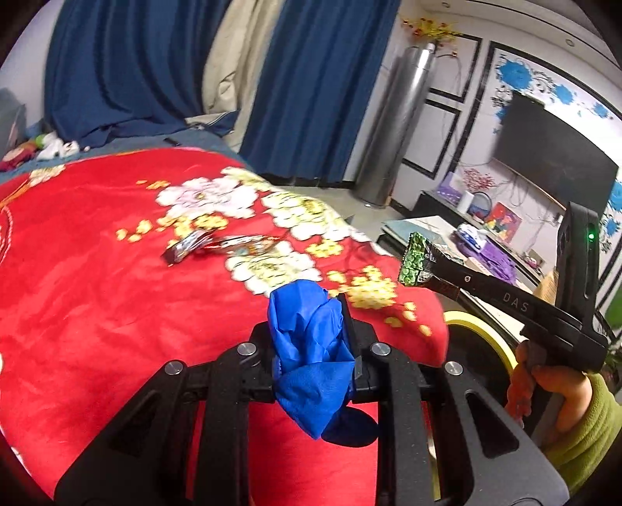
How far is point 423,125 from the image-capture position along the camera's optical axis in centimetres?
208.2

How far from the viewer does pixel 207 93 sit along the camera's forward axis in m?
1.183

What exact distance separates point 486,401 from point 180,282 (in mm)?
250

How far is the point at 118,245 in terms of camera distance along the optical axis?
20.8 centimetres

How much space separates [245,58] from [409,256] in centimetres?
165.6

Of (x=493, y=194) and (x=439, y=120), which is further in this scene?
(x=439, y=120)

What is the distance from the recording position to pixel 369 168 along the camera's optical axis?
232.3 cm

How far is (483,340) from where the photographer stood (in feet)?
1.323

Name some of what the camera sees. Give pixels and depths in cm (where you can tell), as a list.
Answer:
- crumpled blue plastic wad (311, 362): 7.1 cm
- red flowered blanket (96, 292)

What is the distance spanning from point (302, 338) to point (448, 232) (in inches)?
51.34

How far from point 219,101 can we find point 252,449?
163.7 centimetres

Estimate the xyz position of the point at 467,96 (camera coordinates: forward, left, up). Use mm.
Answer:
(1647, -1568, 1508)

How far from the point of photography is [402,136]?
205.9cm

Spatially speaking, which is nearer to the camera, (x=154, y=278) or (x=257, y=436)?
(x=257, y=436)

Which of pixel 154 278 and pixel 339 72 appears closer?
pixel 154 278

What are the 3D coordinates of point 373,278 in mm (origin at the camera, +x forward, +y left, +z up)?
(323, -87, -42)

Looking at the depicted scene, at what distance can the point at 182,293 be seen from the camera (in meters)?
0.204

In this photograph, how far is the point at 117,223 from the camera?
0.231 meters
